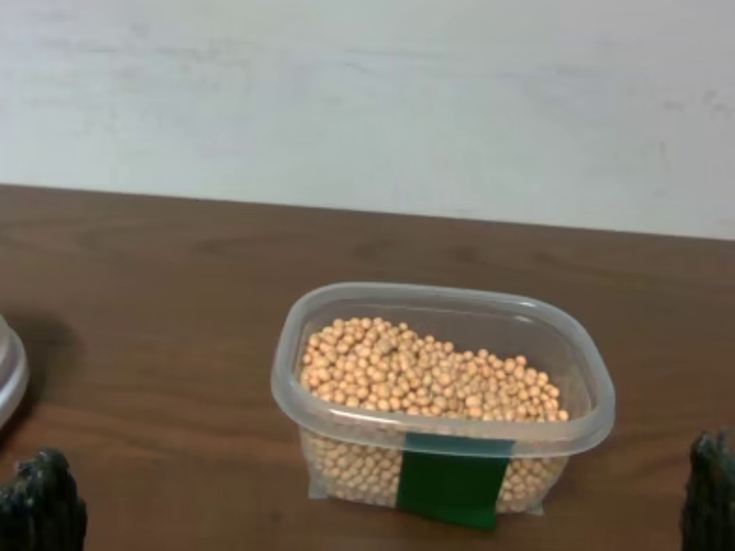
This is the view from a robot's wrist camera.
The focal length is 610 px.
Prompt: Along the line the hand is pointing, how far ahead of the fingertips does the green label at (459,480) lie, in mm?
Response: 142

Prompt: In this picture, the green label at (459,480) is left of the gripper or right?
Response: right

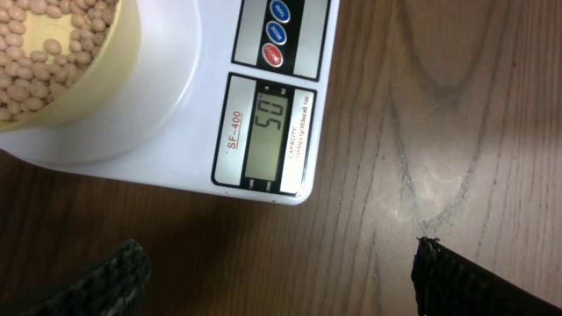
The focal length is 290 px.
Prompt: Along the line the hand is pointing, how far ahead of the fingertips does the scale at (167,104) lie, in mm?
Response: 78

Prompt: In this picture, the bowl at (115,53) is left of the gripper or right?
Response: left

